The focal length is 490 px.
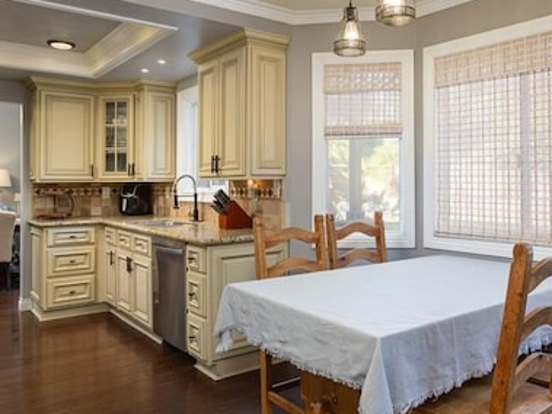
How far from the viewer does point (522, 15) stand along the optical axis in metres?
2.71

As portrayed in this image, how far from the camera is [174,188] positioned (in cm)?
554

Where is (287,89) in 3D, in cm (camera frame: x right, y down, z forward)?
(10, -87, 366)

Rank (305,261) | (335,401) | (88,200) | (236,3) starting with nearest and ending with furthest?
(335,401) < (305,261) < (236,3) < (88,200)

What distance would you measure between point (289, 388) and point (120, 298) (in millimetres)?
2261

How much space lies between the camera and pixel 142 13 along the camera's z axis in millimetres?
3208

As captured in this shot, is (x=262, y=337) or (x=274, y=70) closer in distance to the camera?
(x=262, y=337)

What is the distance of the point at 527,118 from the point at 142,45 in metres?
2.90

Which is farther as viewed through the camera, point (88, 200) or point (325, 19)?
point (88, 200)

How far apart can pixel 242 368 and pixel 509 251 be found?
6.22 feet

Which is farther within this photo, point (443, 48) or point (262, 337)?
point (443, 48)

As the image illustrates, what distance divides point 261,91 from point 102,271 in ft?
8.76

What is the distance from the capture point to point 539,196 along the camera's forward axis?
2665 millimetres

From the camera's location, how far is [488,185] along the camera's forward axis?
2929 mm

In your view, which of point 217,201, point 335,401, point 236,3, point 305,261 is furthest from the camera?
point 217,201

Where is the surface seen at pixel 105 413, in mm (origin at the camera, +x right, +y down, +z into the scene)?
(-905, 1117, 2898)

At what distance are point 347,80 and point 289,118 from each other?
0.51 meters

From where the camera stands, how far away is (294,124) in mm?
3652

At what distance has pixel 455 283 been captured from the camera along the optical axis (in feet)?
7.19

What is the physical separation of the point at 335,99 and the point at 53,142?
3199mm

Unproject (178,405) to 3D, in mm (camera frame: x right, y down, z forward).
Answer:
(-531, 1117, 2938)

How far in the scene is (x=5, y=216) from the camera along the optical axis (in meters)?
6.52

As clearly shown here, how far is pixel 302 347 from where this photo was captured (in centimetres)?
181
